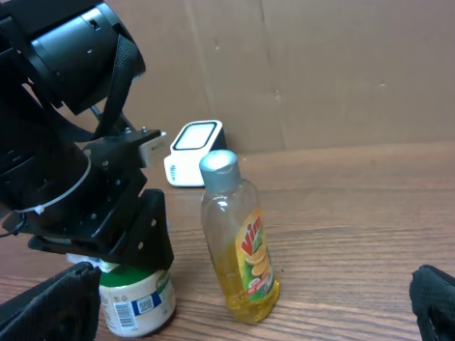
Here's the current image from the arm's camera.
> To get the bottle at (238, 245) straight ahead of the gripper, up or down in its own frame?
Down.
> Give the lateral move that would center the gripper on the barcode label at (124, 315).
12.2 centimetres left.
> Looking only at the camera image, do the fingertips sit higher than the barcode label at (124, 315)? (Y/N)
Y.
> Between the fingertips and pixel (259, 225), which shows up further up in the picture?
Pixel (259, 225).
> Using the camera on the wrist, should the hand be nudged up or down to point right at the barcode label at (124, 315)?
Down.
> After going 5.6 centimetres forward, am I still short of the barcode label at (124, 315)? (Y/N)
Y.
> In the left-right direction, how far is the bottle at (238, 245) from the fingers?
2.2 centimetres left.
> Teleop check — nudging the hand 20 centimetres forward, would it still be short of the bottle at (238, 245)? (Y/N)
N.
